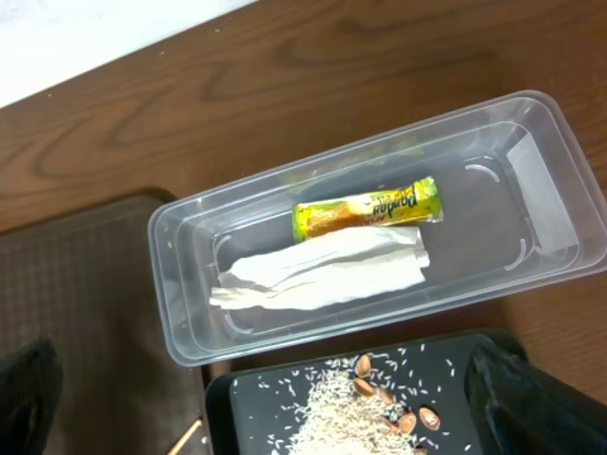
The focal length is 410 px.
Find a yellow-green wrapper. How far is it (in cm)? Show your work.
Location: (366, 207)
Opposite edges: (292, 220), (439, 198)
Size in pixels = sqrt((439 - 292)^2 + (220 - 198)^2) = 149 px
Physical size ≈ 13.1 cm
Depth = focal length * physical size / size in pixels = 410 * 13.1 / 149 = 36.0 cm
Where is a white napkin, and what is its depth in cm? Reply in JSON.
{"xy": [319, 273], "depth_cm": 36.8}
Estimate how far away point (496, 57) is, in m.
0.388
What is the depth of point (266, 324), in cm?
39.8
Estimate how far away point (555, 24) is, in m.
0.379
